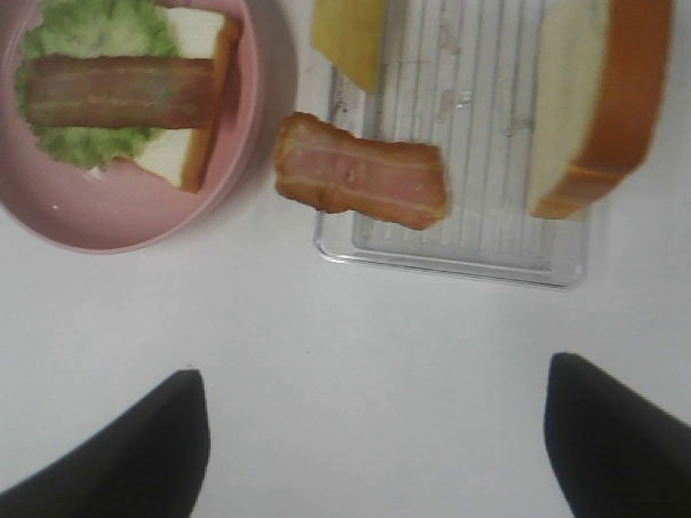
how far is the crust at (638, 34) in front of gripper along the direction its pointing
roughly 8.8 centimeters
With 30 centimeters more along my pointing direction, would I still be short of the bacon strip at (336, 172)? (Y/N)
N
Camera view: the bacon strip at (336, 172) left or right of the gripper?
left
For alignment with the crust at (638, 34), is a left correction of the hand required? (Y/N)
N
